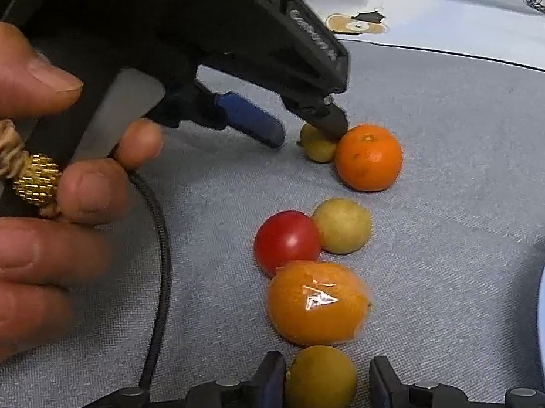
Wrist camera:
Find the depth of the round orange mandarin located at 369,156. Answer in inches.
Close to 9 in.
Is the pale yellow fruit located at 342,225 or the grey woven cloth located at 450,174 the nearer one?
The pale yellow fruit, I think.
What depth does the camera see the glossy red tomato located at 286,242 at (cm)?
Roughly 19 cm.
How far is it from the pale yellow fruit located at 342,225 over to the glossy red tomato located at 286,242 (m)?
Around 0.03 m.
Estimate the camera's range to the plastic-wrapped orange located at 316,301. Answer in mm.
Approximately 166 mm.
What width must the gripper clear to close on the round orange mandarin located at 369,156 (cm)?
Close to 4 cm.
